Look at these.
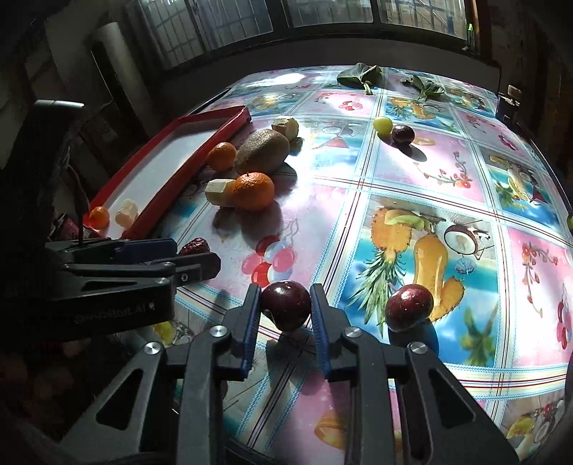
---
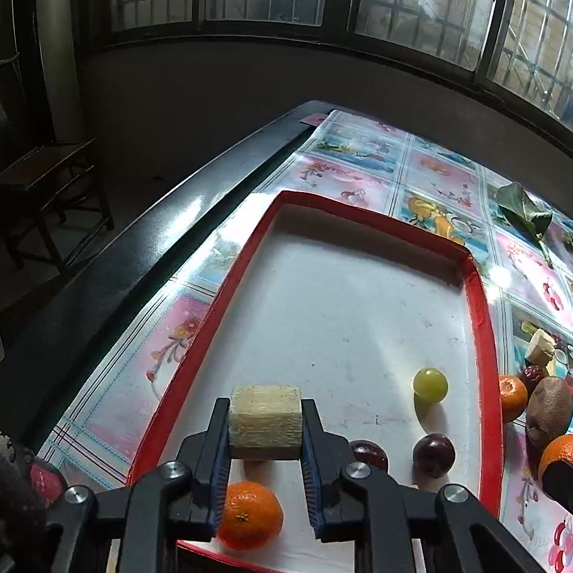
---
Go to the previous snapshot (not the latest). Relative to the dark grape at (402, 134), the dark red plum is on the left in the image.
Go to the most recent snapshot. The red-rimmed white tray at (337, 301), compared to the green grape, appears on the left side in the image.
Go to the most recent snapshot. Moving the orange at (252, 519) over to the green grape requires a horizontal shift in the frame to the right.
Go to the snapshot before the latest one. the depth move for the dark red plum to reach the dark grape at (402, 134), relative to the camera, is farther
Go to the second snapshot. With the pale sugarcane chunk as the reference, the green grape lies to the right in the picture.
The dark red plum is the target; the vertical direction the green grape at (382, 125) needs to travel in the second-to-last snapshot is down.
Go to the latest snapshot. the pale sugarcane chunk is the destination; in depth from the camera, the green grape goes closer
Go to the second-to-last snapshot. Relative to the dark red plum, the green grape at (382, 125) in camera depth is farther.
